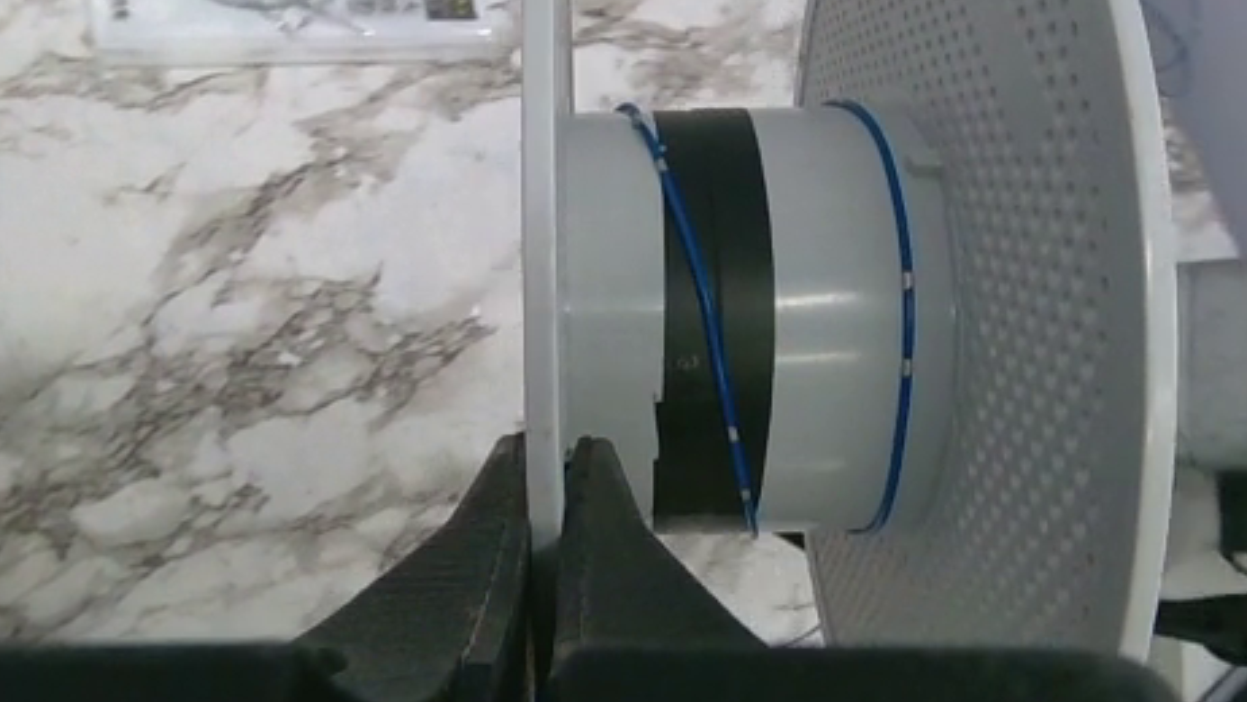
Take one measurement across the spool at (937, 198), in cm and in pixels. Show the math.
Physical span ≈ 6.8 cm
Opposite edges: (524, 198), (1167, 198)
Span in the image = 1167 − 524 = 643 px
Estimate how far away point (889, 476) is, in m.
0.171
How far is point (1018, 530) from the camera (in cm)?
14.2
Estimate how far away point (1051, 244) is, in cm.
13.2
